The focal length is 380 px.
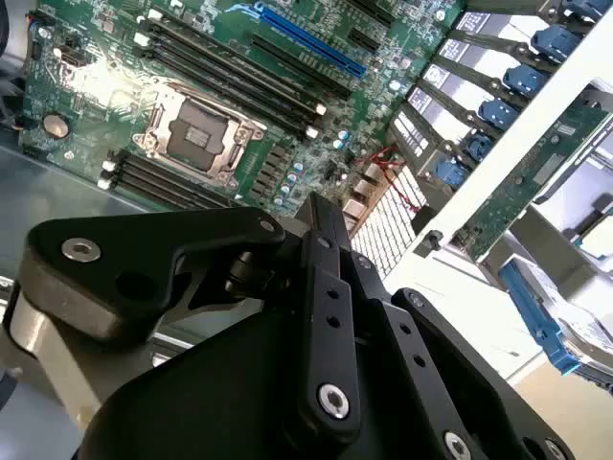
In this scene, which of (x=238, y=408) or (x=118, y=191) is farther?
(x=118, y=191)

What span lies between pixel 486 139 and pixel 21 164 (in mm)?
376

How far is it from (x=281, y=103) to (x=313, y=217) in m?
0.208

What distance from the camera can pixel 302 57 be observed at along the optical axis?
0.303 meters

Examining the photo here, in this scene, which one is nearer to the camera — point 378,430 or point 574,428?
point 378,430

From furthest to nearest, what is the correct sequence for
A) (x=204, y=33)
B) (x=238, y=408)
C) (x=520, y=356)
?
(x=520, y=356) → (x=204, y=33) → (x=238, y=408)

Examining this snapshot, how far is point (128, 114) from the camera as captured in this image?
327 millimetres

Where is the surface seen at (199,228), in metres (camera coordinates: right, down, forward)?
(-0.026, 0.000, 0.092)

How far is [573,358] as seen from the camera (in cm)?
28.7

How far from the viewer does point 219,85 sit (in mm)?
314

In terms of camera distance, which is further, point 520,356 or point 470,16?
point 520,356

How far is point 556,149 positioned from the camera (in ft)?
0.982

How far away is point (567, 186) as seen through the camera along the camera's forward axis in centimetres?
37.7

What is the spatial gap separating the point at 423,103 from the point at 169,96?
8.26 inches

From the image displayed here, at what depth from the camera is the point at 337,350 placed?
0.073 metres

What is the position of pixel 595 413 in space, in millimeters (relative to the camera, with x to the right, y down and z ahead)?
(1578, 1003, 2045)

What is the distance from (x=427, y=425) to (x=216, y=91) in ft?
1.004

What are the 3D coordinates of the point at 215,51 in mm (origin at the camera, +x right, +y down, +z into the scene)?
(-71, -142, 300)

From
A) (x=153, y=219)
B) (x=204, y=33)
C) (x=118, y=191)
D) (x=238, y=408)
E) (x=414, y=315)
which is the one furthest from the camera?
(x=118, y=191)

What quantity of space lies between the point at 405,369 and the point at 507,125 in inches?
6.71

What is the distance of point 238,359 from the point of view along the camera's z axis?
0.071 m

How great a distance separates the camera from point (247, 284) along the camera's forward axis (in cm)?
10.4

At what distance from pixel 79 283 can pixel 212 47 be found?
28.3 centimetres
